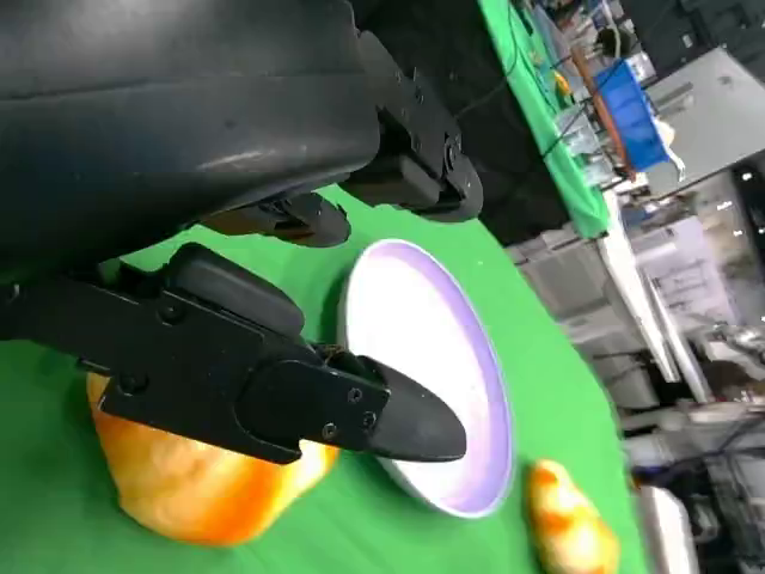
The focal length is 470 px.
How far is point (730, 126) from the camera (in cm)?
127.2
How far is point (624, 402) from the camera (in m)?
3.719
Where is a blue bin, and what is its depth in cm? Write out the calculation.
Pixel: (628, 101)
Endpoints: (610, 65), (653, 165)
Size in the image = sqrt((653 - 610)^2 + (165 - 65)^2) = 109 px
Real size ≈ 24.0 cm
Depth = focal length * real size / size in the image = 470 * 24.0 / 109 = 103.5 cm
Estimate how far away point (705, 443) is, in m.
2.286
